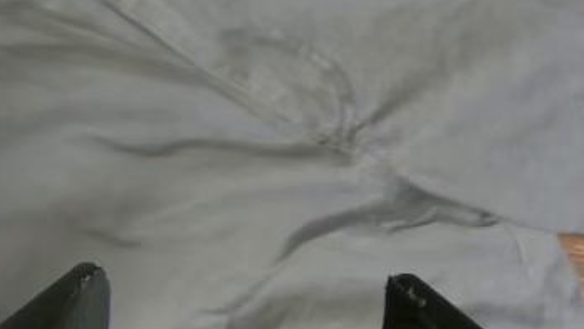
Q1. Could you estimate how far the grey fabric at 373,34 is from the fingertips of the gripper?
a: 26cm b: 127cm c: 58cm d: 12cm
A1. a: 26cm

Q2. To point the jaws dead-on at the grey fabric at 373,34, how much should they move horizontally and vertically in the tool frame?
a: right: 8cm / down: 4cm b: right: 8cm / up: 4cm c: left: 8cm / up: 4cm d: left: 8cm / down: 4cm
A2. a: right: 8cm / down: 4cm

